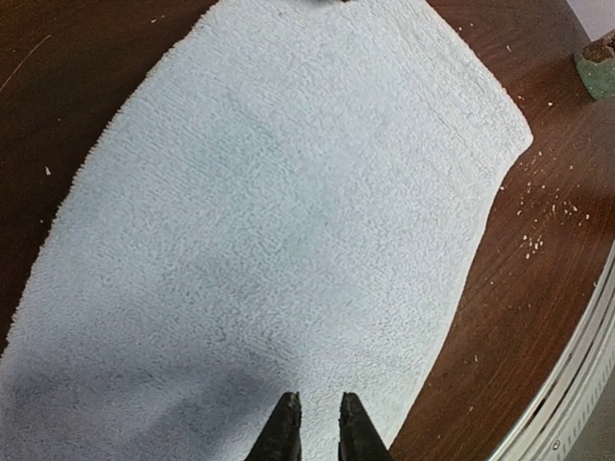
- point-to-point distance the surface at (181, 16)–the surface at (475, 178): 18.9 cm
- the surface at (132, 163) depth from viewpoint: 11.4 cm
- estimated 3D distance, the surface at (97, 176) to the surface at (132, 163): 1.6 cm
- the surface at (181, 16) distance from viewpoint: 12.8 cm
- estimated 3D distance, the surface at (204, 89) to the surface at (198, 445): 15.2 cm
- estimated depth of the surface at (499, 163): 19.1 cm
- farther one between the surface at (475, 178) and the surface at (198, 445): The surface at (475, 178)
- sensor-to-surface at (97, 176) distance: 10.9 cm
